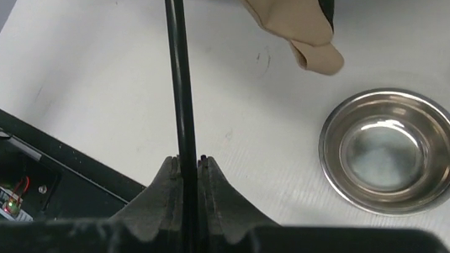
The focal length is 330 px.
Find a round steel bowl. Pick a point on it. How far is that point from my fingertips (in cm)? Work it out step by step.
Where the fingertips would meet: at (192, 163), depth ≈ 14.9 cm
Round steel bowl: at (391, 143), depth ≈ 36.9 cm
Forward = object depth - fingertip depth = 36.9 - 14.9 = 22.0 cm
Right of the fingertips ≈ 22.4 cm
Down from the fingertips ≈ 0.3 cm
Distance = √(forward² + right² + down²) = √(22.0² + 22.4² + 0.3²) = 31.4 cm
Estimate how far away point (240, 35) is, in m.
0.479
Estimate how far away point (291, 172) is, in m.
0.404
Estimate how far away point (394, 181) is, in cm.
35.6
